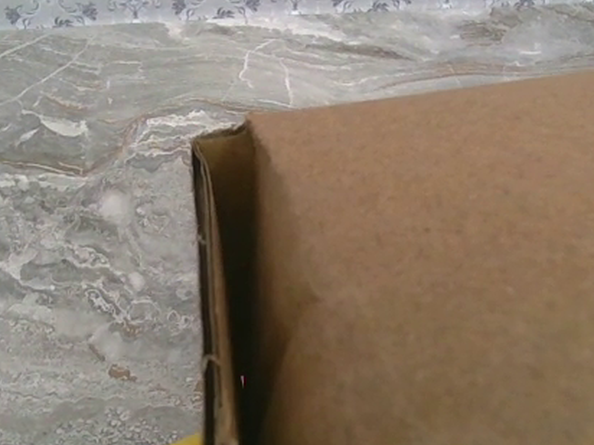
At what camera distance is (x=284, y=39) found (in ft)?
1.244

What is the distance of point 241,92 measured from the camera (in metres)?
0.341

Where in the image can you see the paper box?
[473,308]

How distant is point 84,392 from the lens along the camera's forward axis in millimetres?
214

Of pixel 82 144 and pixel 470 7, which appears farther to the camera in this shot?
pixel 470 7

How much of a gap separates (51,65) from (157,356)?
0.711ft

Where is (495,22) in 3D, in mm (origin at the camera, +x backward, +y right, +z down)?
(-409, 136, -138)

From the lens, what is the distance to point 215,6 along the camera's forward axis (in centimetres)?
40.7

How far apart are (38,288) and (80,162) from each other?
0.081 m

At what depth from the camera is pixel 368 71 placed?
14.28 inches

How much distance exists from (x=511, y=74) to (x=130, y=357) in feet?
0.951

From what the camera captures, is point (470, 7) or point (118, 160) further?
point (470, 7)

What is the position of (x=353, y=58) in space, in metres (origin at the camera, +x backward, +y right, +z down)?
(-0.371, 0.036, -0.104)

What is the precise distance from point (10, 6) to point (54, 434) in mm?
307

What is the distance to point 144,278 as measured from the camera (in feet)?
0.823

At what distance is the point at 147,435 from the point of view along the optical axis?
0.206 m

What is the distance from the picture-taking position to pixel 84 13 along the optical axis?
0.393m

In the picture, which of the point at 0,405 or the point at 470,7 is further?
the point at 470,7
